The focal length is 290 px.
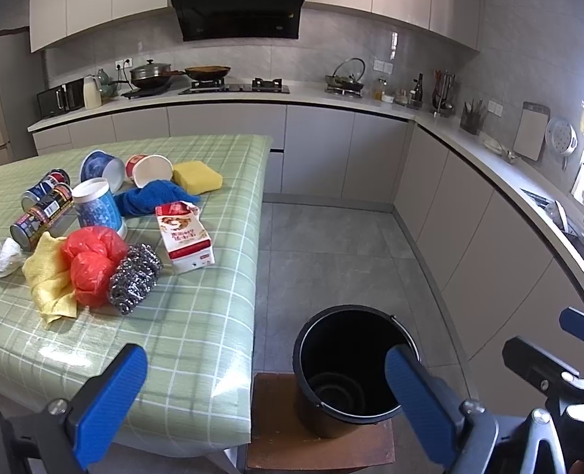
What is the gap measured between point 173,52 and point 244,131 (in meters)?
1.010

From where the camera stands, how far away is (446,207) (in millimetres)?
1373

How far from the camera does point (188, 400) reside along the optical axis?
188 millimetres

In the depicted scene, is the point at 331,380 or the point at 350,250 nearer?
the point at 331,380

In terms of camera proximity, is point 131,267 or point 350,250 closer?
point 131,267

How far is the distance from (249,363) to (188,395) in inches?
2.67

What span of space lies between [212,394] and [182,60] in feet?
7.751

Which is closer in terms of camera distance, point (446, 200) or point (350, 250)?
point (446, 200)

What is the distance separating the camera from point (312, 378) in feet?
2.052

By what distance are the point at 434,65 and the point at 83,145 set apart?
9.281ft

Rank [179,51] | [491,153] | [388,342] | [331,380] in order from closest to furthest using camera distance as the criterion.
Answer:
[388,342] < [331,380] < [491,153] < [179,51]

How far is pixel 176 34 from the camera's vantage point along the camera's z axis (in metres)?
1.661

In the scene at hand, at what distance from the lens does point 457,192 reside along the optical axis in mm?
1264

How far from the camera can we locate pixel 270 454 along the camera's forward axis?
48.0 cm

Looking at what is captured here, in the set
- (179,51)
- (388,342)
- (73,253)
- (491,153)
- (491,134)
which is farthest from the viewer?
(179,51)

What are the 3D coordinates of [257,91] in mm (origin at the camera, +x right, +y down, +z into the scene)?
(-201, -937, 1635)

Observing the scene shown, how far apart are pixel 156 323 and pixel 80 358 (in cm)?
8.9

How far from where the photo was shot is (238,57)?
72.69 inches

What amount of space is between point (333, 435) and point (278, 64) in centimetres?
226.4

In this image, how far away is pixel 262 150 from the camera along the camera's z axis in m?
0.660

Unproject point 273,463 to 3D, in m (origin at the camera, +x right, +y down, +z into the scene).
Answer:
(-0.028, 0.482, 0.463)

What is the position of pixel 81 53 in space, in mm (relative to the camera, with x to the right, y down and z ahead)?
(-1760, -1704, 1569)

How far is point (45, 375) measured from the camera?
0.171 meters
